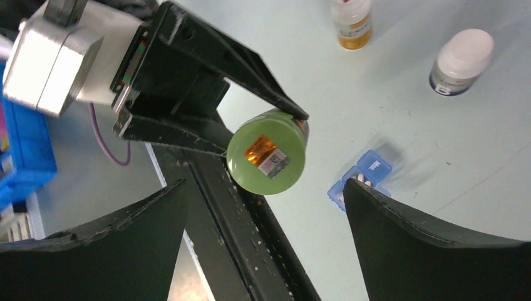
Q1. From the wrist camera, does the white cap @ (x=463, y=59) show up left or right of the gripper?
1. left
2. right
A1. 2

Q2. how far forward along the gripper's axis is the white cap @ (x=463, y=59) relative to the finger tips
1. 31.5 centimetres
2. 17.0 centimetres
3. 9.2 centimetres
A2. 2

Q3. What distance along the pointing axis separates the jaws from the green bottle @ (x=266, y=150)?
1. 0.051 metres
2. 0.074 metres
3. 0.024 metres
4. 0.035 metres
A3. 3

